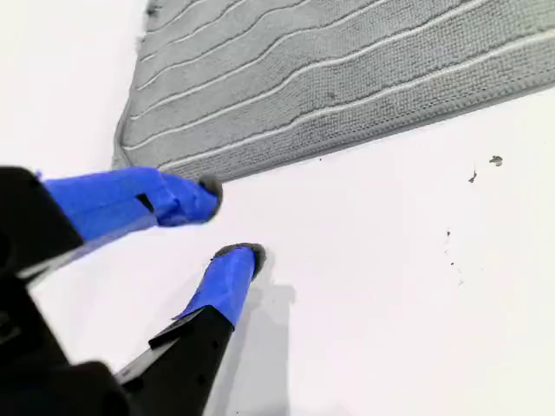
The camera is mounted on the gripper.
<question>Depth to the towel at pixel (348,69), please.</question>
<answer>approx. 6.4 inches</answer>
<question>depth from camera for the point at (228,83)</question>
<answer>approx. 8.1 inches</answer>
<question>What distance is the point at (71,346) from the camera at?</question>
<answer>approx. 8.3 inches</answer>
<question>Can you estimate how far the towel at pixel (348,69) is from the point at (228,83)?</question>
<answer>approx. 2.8 inches</answer>
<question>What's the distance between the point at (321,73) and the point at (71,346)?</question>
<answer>approx. 7.5 inches</answer>
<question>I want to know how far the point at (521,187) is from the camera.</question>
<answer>approx. 4.5 inches</answer>
